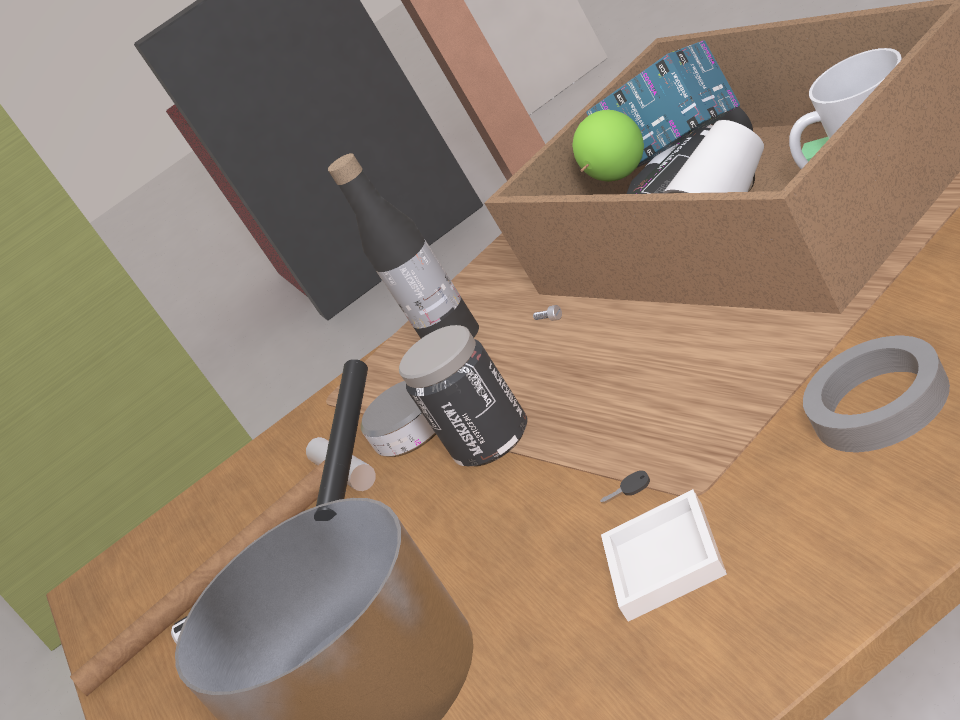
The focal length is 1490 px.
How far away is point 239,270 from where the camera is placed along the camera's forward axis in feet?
14.383

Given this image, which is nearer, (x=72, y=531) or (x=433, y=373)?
(x=433, y=373)

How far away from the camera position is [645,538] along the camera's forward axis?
45.03 inches

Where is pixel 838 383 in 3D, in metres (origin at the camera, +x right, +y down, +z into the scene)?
(0.278, 0.018, 1.159)

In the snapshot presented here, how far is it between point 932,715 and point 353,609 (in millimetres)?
884

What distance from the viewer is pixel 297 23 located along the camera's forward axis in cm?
350.7

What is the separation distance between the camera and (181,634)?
1153mm

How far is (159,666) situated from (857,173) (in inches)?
29.89

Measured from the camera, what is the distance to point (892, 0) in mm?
3542

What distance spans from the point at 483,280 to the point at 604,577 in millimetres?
599

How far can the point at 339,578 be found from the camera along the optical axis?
1.238m

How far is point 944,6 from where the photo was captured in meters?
1.340

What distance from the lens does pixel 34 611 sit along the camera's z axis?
9.994ft

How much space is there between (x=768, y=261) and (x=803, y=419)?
0.548 ft

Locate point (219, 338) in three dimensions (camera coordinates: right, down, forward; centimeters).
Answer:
(-70.3, -5.8, 402.7)

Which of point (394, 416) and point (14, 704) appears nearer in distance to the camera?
point (394, 416)

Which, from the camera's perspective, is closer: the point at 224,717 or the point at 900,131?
the point at 224,717
